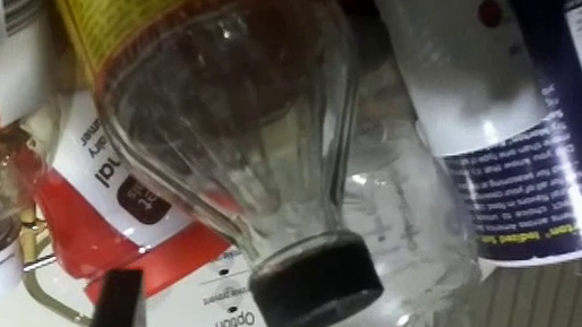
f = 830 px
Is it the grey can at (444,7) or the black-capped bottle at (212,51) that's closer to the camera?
It's the black-capped bottle.
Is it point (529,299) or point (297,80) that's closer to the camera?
It's point (297,80).
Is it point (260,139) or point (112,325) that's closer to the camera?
It's point (112,325).
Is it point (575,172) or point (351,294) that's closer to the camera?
It's point (351,294).
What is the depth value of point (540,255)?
Depth: 321 mm.
